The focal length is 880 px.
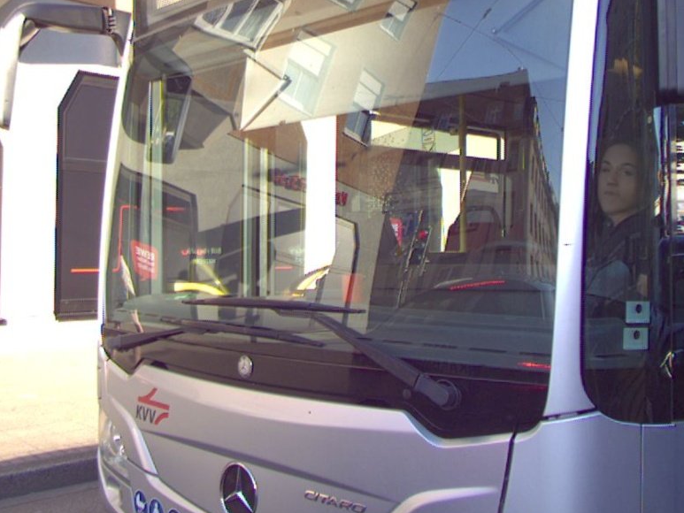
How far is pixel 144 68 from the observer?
3956 millimetres

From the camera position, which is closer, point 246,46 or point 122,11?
point 246,46

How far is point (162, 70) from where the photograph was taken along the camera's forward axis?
4.05 meters

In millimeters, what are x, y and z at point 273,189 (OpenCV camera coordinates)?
(-380, -353, 4796)

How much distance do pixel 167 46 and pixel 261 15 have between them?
0.67 metres

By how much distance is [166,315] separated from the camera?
344 cm

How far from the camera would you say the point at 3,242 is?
9165 mm

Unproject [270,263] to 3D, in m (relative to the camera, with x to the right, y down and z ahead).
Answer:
(-0.39, 0.03, 4.74)

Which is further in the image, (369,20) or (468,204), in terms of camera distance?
(468,204)

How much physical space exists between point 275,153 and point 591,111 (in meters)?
2.67

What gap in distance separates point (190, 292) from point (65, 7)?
52.8 inches

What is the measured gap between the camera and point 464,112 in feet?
19.8

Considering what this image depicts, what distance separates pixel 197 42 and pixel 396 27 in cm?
102

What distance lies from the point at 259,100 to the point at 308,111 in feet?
0.94

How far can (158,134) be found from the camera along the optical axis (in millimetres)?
4000

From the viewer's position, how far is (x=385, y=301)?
3.11m

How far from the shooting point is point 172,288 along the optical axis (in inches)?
149

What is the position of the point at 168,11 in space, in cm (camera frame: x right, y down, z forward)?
(-77, -105, 380)

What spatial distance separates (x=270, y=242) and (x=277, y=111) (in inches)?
56.5

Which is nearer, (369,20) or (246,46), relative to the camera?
(369,20)

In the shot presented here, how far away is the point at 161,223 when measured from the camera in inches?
159

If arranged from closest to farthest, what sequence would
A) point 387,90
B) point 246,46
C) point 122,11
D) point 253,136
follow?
point 387,90 < point 246,46 < point 122,11 < point 253,136

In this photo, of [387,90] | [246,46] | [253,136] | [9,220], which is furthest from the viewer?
[9,220]
